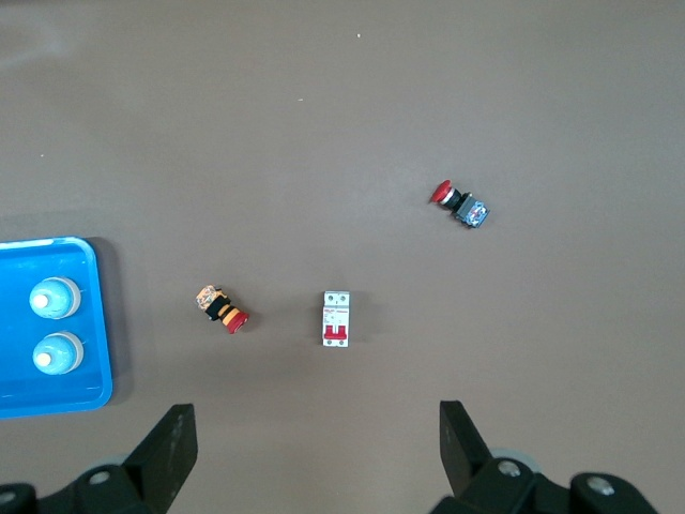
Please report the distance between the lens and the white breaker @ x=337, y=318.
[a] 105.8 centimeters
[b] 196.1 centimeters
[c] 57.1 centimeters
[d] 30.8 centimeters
c
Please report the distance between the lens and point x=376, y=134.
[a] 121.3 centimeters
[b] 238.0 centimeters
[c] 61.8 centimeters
c
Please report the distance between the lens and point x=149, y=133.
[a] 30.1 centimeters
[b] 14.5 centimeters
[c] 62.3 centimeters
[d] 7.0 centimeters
c
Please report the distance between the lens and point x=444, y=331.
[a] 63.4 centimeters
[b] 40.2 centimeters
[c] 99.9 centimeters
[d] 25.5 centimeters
a
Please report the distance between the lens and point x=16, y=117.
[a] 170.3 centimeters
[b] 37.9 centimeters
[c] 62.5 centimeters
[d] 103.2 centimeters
c
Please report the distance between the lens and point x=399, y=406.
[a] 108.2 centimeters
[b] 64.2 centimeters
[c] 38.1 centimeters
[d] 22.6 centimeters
b
